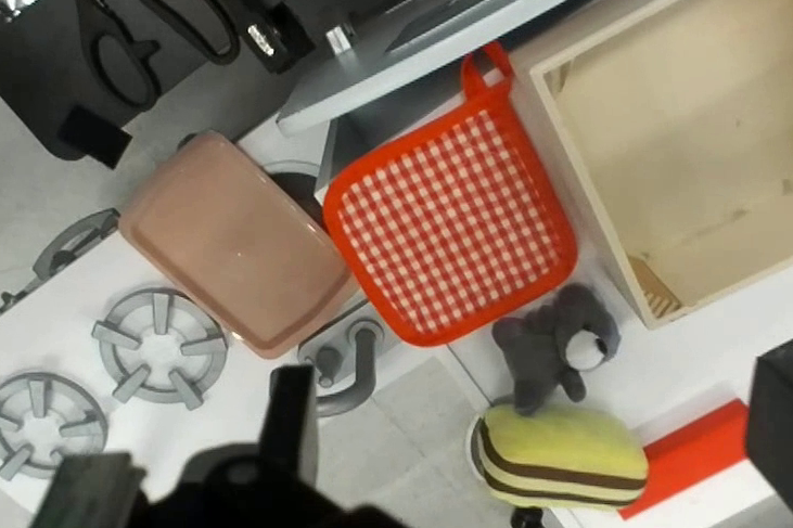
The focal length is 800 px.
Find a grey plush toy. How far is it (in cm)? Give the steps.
Position in the image: (551, 347)
Edge pixels: (535, 307), (583, 398)
Apparent size = sqrt((583 - 535)^2 + (398 - 307)^2) = 103 px
Real size ≈ 5.2 cm
Depth = focal length * real size / apparent size = 800 * 5.2 / 103 = 40.4 cm
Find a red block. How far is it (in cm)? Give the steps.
Position in the image: (692, 454)
Edge pixels: (669, 434), (696, 485)
Apparent size = sqrt((696 - 669)^2 + (485 - 434)^2) = 58 px
Real size ≈ 3.2 cm
Depth = focal length * real size / apparent size = 800 * 3.2 / 58 = 44.1 cm
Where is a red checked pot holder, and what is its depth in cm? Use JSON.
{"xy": [452, 229], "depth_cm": 39.7}
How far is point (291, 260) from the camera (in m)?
0.803
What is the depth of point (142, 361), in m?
0.834
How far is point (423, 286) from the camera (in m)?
0.408
